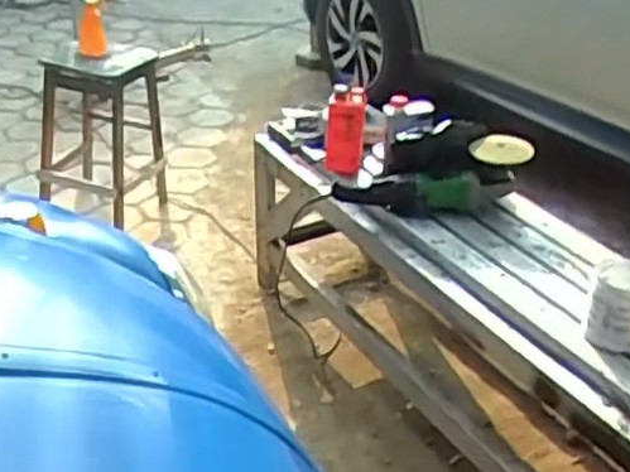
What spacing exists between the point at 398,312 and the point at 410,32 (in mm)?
933

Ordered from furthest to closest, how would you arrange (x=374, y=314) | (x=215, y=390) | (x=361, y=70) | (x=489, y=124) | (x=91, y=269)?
(x=361, y=70), (x=374, y=314), (x=489, y=124), (x=91, y=269), (x=215, y=390)

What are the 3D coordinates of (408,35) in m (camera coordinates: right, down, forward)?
(0.295, -0.633, 2.613)

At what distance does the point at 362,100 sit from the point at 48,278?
0.89 meters

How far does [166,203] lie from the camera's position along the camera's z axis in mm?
2661

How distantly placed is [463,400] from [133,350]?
1149 mm

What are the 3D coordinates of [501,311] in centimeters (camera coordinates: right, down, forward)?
(35.2, 14.1, 156.1)

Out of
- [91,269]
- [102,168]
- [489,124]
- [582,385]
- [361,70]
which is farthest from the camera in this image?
[102,168]

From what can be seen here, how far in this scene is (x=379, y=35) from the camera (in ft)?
8.37

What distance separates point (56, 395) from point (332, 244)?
5.059ft

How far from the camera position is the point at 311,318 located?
2237mm

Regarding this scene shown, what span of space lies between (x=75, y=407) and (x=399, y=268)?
939 millimetres

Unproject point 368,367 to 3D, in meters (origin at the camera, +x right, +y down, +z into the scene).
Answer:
(0.136, 0.337, 2.112)

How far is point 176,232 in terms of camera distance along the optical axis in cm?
259.2

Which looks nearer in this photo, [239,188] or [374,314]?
[374,314]

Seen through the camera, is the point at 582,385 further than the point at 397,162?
No

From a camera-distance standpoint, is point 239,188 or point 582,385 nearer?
point 582,385

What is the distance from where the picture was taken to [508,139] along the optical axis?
1.70 m

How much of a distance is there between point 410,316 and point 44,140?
1.40 meters

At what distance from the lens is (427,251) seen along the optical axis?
5.568ft

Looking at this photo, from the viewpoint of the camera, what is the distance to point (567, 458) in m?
1.85

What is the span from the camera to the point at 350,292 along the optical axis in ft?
7.52

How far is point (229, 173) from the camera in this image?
2.80 m
